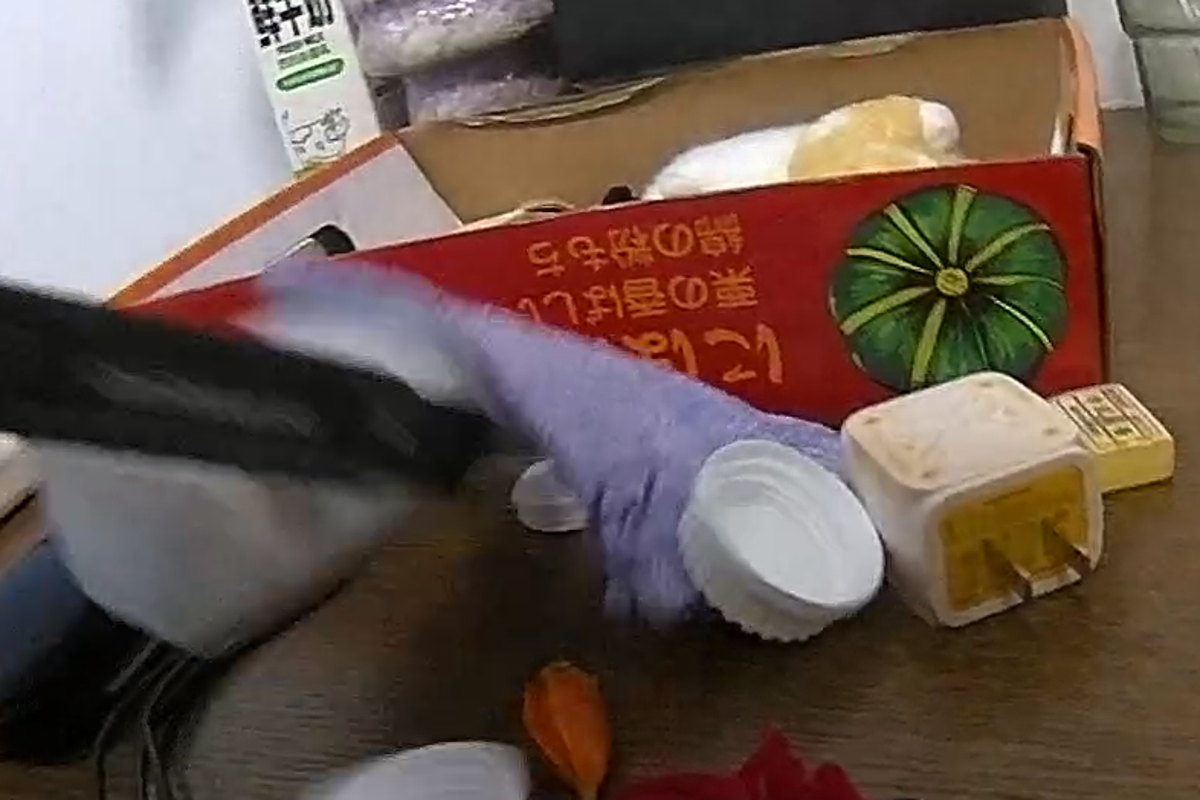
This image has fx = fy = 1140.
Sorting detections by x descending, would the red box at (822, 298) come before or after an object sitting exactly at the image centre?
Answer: before
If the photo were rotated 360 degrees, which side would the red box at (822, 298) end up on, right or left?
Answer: right
